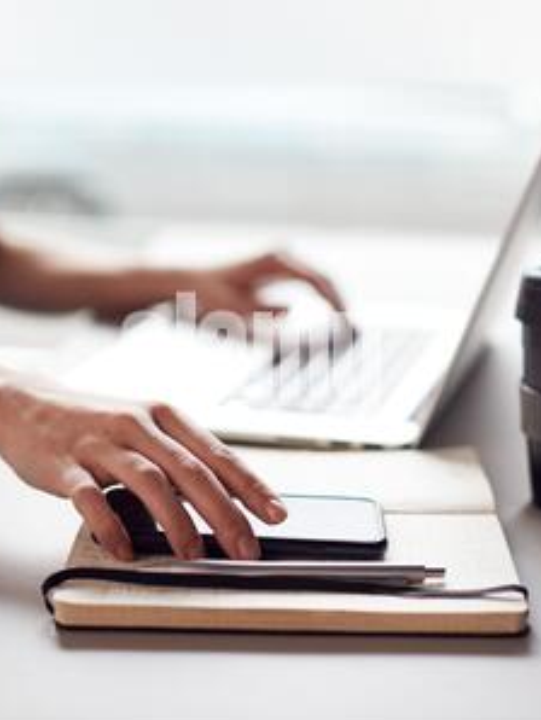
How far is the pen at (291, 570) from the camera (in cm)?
70.8
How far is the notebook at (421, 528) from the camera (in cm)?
69.2
